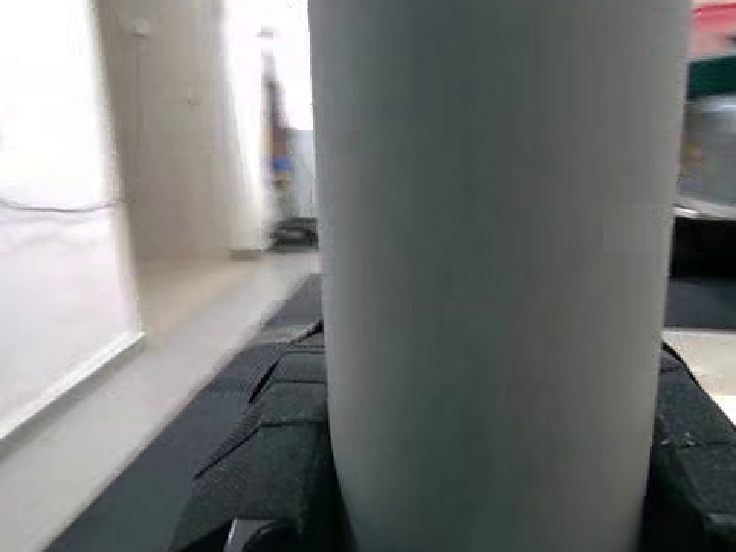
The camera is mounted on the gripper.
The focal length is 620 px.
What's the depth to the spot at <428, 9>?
52 mm
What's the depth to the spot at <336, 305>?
61 mm
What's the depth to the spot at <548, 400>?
55 mm
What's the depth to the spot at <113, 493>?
382 mm
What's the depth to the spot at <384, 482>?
60 mm
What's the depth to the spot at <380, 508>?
61 mm
